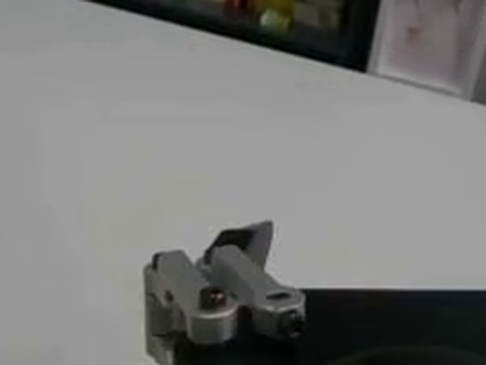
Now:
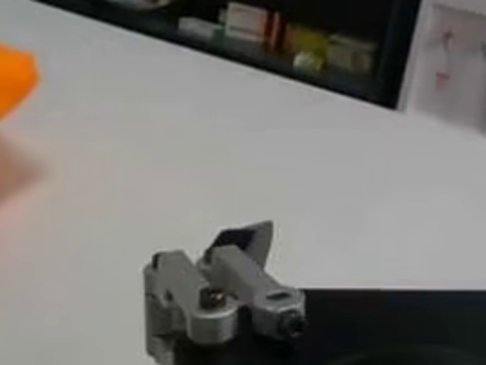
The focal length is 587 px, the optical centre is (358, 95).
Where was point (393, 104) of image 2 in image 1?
[364, 63]
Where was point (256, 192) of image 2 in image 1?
[253, 178]
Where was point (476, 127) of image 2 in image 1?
[448, 82]
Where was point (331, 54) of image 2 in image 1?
[298, 12]
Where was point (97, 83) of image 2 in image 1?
[68, 65]
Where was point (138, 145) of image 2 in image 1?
[122, 134]
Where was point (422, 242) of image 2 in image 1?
[429, 221]
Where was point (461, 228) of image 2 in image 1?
[465, 202]
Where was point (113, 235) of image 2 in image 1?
[110, 238]
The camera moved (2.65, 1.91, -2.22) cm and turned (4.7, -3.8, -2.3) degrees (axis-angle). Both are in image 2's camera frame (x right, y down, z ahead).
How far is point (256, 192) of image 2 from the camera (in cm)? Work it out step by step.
Same point in image 1: (253, 178)
Lens distortion: small
Without the rotation = (253, 178) rotated by (-4.7, 3.8, 2.3) degrees = (287, 223)
Parallax in x = 287 - 256 = 31 px
Pixels from centre = 287 - 358 = -71 px
Depth = (focal length * move right - pixels from centre * move ahead) / parallax = (587 * 2.65 - (-71) * (-2.22)) / 31 = (1555.55 - 157.62) / 31 = 1397.93 / 31 = 45.1 cm
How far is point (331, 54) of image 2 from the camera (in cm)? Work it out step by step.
Same point in image 1: (298, 12)
Lens distortion: small
Without the rotation = (298, 12) rotated by (-4.7, 3.8, 2.3) degrees = (340, 59)
Parallax in x = 340 - 331 = 9 px, too small to triangulate
Estimated depth ~ 193.2 cm
